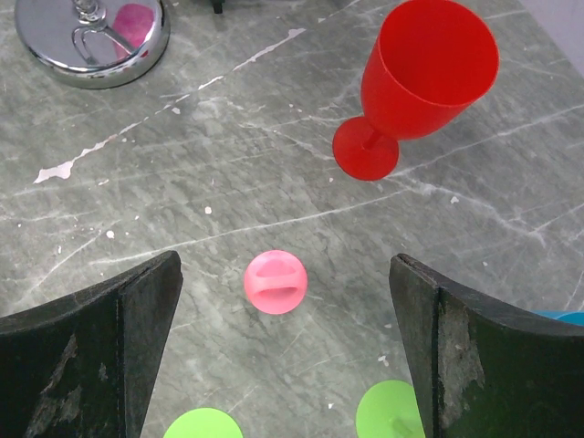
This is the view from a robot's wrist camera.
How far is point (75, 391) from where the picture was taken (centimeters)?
7.6 cm
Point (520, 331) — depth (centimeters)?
6.7 cm
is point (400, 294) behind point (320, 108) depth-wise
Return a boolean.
False
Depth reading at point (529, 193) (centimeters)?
41.1 cm
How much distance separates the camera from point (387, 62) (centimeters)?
28.7 cm
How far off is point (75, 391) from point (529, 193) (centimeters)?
46.3 cm
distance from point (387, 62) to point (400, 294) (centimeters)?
21.8 cm
